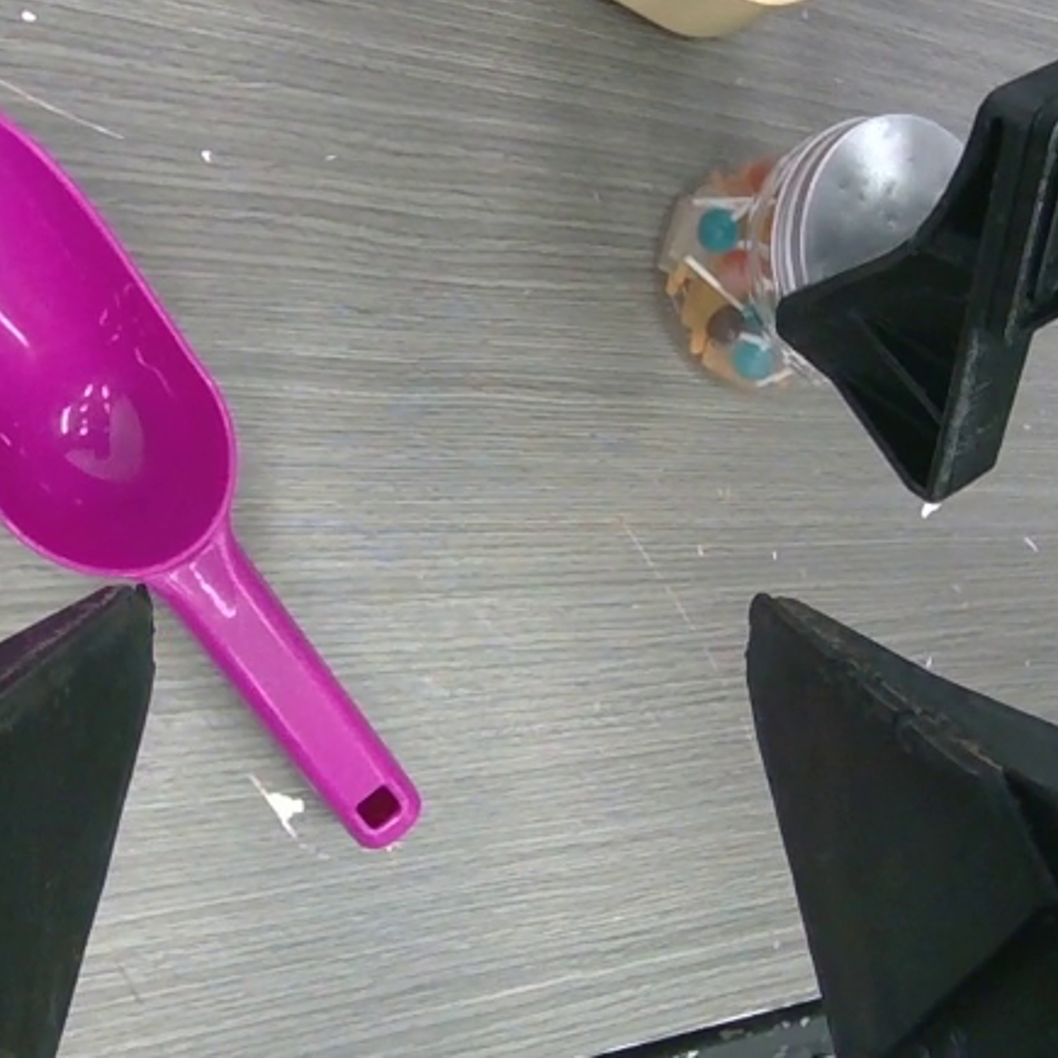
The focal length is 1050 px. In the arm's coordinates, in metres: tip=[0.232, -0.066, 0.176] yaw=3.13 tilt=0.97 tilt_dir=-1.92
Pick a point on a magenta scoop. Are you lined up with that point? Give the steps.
Magenta scoop: pixel (18, 329)
Going straight down, the gripper lands at: (232, 562)
Error right in the image: about -0.050 m
Error up in the image: about 0.054 m
Image right, in the arm's axes = (cos(yaw), sin(yaw)) = (cos(3.13), sin(3.13)) = (-1.000, 0.012)
Image up, in the arm's axes = (-sin(yaw), cos(yaw)) = (-0.012, -1.000)
Move = error right * image right + error up * image up = -0.050 * (-1.000, 0.012) + 0.054 * (-0.012, -1.000) = (0.049, -0.055) m
New position = tip + move = (0.232, -0.066) + (0.049, -0.055) = (0.281, -0.121) m
Length of the move = sqrt(0.049^2 + (-0.055)^2) = 0.074 m
Lined up (within 0.02 m)? 0.074 >= 0.02, so no
